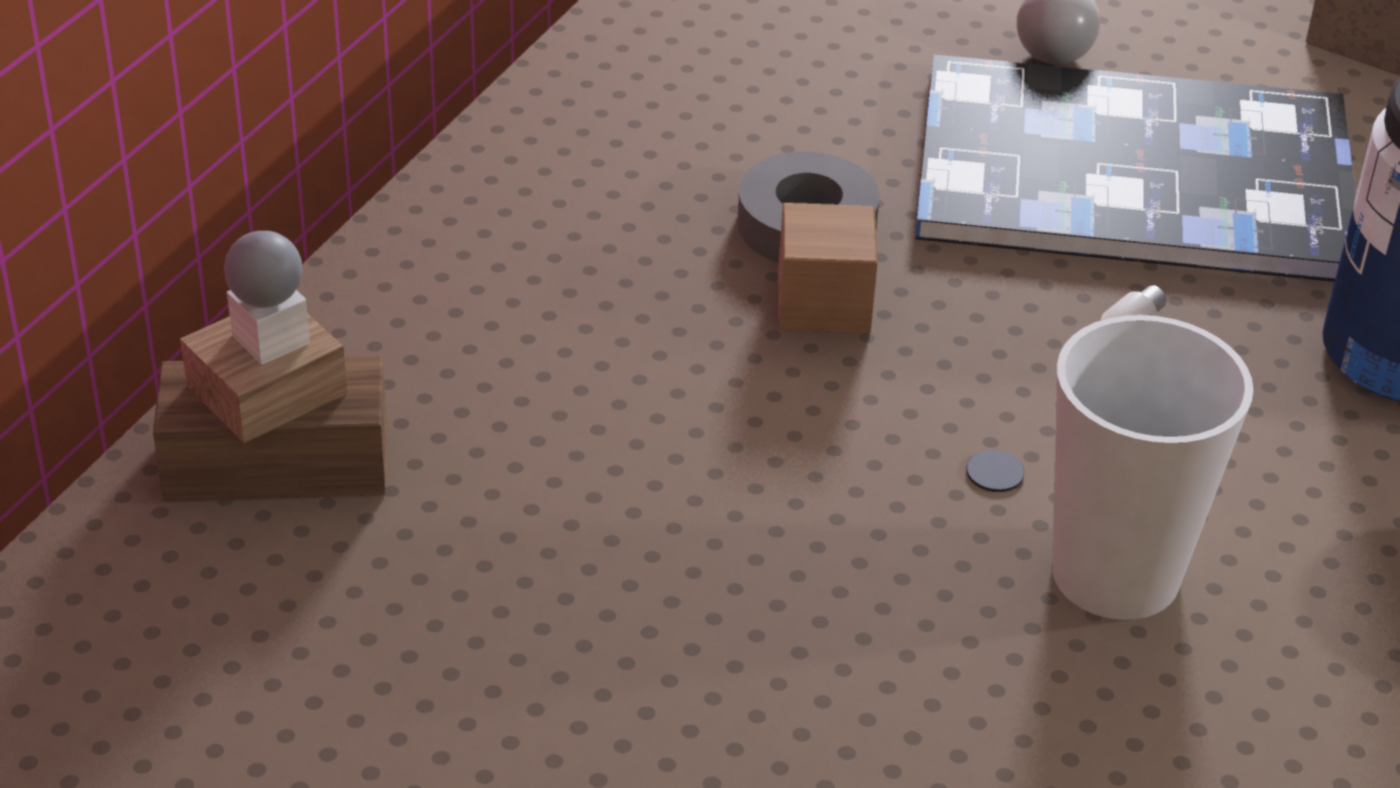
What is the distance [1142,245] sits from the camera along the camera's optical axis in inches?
46.56

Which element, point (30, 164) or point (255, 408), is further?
point (30, 164)

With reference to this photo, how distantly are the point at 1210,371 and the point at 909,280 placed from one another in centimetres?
21.7

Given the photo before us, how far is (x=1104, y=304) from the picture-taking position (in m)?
1.16

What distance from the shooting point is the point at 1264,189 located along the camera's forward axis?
121.4cm

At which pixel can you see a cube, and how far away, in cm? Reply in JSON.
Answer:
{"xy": [827, 268], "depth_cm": 111.6}

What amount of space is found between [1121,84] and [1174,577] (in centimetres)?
36.0

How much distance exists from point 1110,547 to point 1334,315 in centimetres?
20.8

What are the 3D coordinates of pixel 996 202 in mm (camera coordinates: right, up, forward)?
(141, 91, 1199)

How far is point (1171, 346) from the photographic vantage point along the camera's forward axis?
99.1 centimetres

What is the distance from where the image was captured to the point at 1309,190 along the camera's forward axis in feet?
3.98

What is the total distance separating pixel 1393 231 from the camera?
3.489 ft

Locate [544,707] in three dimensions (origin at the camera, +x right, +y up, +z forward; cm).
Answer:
(-6.0, -12.0, 96.6)

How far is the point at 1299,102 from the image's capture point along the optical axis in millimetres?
1271

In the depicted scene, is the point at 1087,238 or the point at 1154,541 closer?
the point at 1154,541

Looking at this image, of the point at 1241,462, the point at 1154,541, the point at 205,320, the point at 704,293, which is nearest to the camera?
the point at 1154,541

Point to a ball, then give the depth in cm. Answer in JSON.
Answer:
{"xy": [263, 269], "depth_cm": 98.2}

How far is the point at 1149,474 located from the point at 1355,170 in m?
0.37

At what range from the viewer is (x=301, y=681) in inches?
38.28
